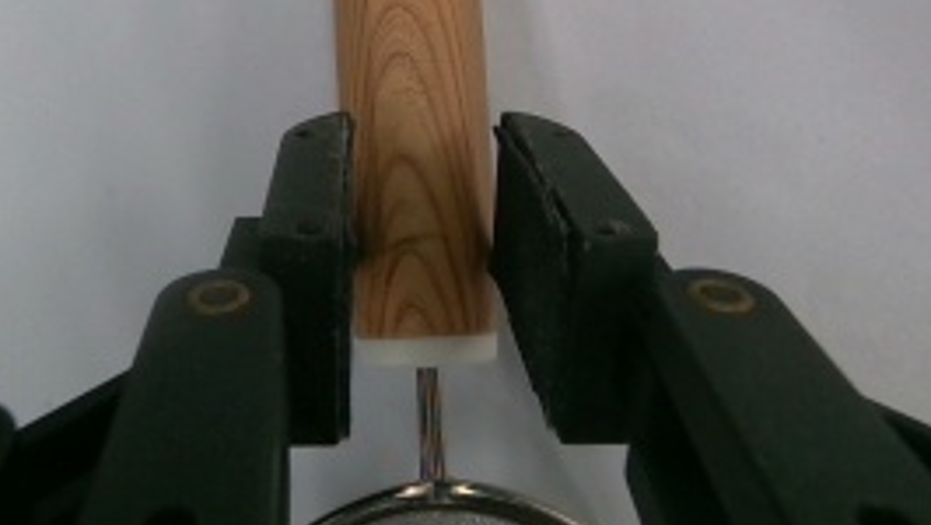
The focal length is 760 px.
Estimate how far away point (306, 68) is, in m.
0.140
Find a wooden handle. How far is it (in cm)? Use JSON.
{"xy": [414, 78], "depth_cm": 11.2}
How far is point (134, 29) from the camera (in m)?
0.148
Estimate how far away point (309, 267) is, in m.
0.076
